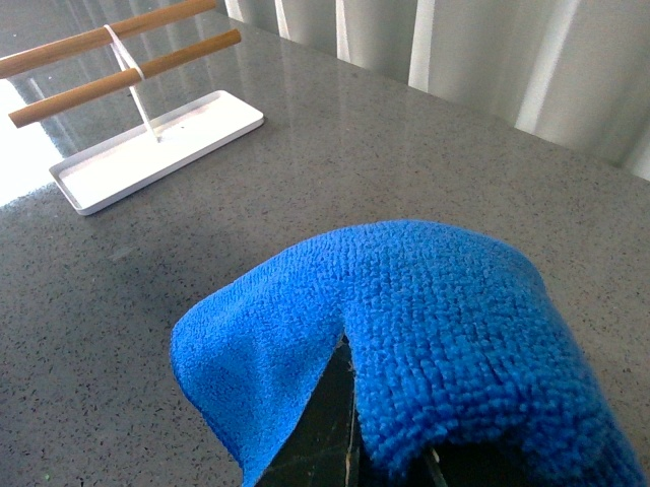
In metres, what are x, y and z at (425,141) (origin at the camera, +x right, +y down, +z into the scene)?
(0.120, -0.128, 0.484)

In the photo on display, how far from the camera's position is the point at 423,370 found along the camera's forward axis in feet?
0.214

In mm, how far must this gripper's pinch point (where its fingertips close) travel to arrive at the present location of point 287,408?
32

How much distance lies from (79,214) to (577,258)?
19.31 inches

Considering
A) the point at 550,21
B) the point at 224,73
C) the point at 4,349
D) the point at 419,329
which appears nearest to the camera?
the point at 419,329

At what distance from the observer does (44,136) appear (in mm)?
543

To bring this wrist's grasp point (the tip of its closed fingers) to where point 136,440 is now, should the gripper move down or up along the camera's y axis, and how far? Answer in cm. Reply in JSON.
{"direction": "down", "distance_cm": 10.8}

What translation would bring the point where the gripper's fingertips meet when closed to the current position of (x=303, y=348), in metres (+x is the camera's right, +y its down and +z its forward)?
(-0.014, 0.003, 0.004)

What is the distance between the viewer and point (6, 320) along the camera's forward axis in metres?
0.344

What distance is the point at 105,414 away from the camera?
285mm

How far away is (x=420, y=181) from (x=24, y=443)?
0.405 m

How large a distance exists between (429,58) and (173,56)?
0.317m

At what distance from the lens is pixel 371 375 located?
0.068 m

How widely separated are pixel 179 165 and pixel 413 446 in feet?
1.542

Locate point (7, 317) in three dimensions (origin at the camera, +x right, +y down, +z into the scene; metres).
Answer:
(-0.275, 0.060, 0.346)

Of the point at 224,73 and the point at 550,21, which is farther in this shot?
the point at 224,73

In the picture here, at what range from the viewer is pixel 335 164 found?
464 millimetres

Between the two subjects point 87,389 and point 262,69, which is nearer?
point 87,389

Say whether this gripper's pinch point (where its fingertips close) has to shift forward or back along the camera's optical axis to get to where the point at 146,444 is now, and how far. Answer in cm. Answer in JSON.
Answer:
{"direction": "forward", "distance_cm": 16.9}

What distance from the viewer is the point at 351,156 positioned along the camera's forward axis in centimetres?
47.3

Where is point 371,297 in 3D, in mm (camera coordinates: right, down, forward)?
(9, 10, 81)

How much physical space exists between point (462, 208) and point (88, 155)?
44.4 cm

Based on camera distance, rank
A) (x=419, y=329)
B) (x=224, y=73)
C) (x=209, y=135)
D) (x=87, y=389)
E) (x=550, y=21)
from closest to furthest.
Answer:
(x=419, y=329) → (x=87, y=389) → (x=550, y=21) → (x=209, y=135) → (x=224, y=73)

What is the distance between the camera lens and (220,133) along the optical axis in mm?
513

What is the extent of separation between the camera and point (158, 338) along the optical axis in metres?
0.324

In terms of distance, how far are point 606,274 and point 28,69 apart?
552 millimetres
